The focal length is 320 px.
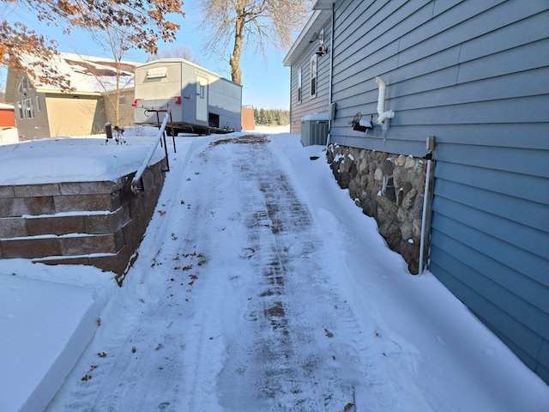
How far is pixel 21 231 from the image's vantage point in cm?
283

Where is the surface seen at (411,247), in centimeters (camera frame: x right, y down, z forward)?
(148, 45, 348)

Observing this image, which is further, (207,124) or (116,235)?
(207,124)

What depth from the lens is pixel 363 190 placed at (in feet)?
15.6

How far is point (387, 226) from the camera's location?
158 inches

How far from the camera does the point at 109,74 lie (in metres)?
21.5

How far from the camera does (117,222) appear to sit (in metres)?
3.04

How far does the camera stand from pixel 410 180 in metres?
3.56

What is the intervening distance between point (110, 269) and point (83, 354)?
81 centimetres

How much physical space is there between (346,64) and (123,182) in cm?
464

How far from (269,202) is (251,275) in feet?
6.06

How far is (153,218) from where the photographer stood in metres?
4.36

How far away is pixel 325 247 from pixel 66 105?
73.5ft

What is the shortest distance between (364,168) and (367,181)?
25cm

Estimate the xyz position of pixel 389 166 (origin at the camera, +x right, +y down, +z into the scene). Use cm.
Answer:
(144, -50, 405)

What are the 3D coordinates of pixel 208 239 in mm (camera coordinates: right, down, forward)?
(-852, 434, 4133)

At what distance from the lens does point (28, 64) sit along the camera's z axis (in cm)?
876

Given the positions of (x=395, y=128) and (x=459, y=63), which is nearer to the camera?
(x=459, y=63)

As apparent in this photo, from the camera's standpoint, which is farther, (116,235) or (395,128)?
(395,128)

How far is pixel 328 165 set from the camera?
637 cm

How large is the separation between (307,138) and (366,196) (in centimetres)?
332

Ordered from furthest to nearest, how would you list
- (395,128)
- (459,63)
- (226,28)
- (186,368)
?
(226,28)
(395,128)
(459,63)
(186,368)

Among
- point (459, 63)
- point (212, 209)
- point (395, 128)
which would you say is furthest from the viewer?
point (212, 209)
